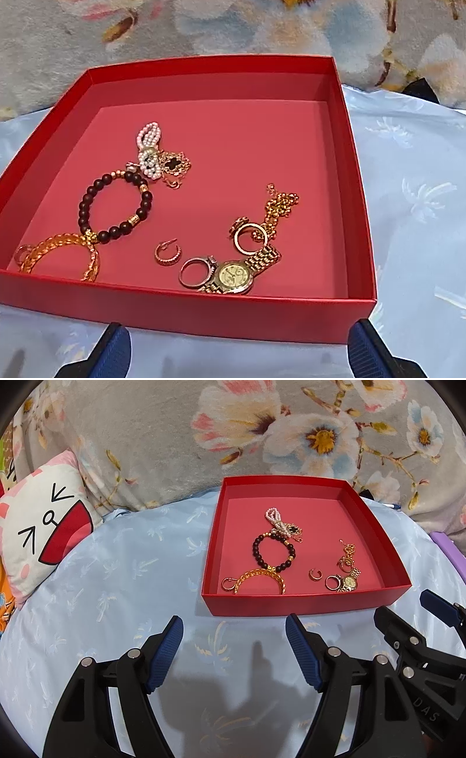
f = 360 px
Give me the depth of the gold watch located at x=238, y=276. Measure in centimeters.
around 20.1 centimetres
Give me the depth of the shallow red box located at x=179, y=311. Measure in centimeters.
around 16.1 centimetres
Give me the depth of the point at x=32, y=31. Measure in centimeters.
around 38.2 centimetres
Give me the depth of the point at x=140, y=116. Measure in centimeters.
around 34.3 centimetres
Give me the depth of the point at x=191, y=85. Measure in centimeters.
around 34.2 centimetres
Give me the depth of the point at x=295, y=137. Measure in centimeters.
around 29.8 centimetres
What's the depth of the point at x=86, y=342 in this frame, in centimeters?
around 18.0 centimetres
How much distance separates the camera from the point at x=351, y=180, in centimeters?
around 21.4 centimetres
